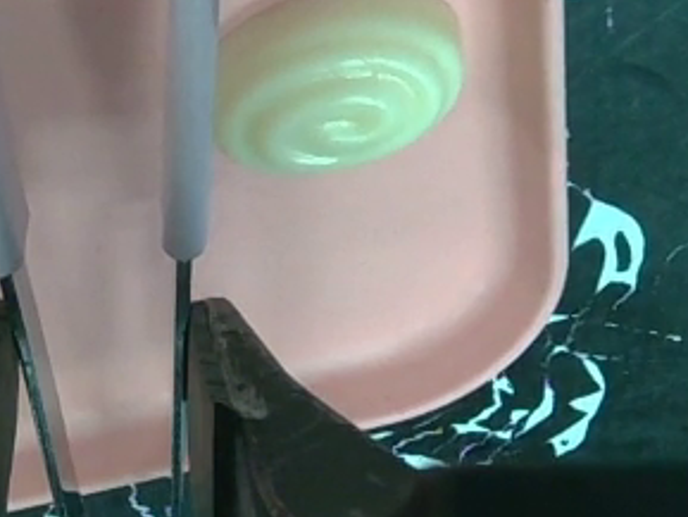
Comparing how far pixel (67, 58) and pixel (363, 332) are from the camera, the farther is pixel (363, 332).
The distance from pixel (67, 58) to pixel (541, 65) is 2.8 in.
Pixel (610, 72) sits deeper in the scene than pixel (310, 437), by 3.1 in.
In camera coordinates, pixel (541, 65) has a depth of 6.4 in.
